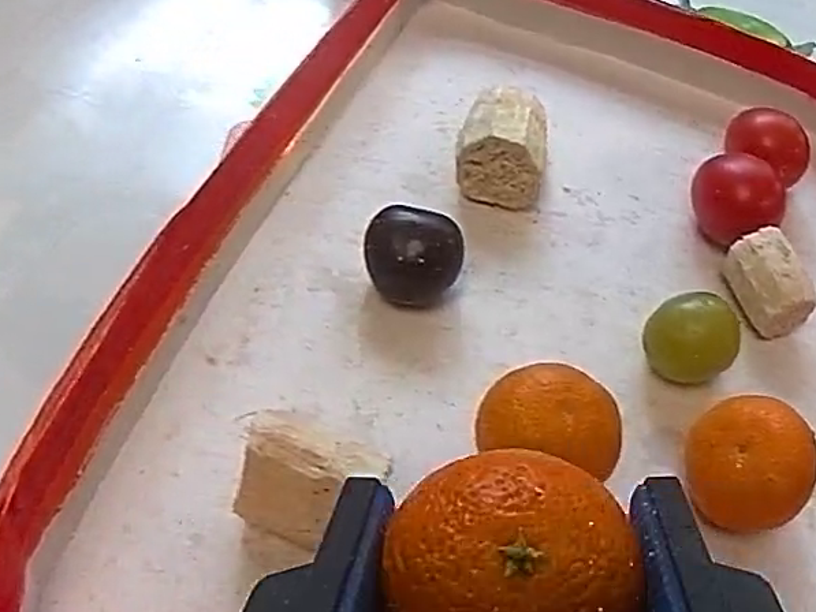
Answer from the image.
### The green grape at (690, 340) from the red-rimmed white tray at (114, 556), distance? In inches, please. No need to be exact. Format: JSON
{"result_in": 6}

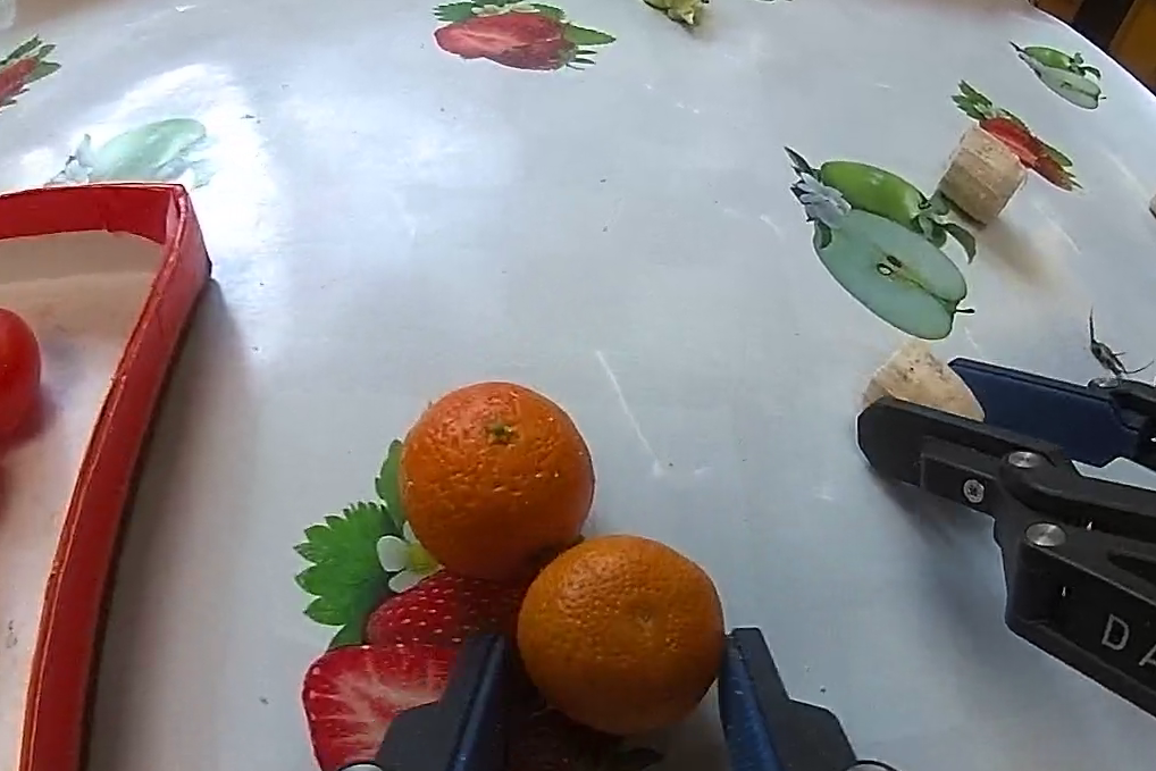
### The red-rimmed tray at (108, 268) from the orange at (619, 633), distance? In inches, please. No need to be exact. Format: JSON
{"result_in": 7}

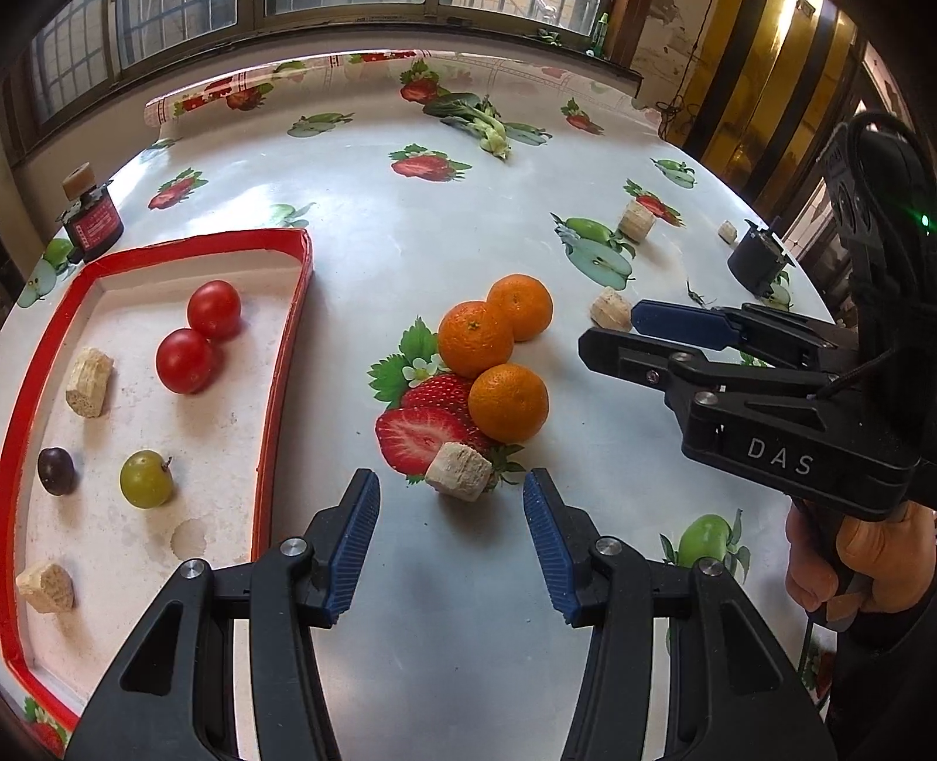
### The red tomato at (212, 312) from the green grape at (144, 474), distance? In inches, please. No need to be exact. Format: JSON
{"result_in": 3}

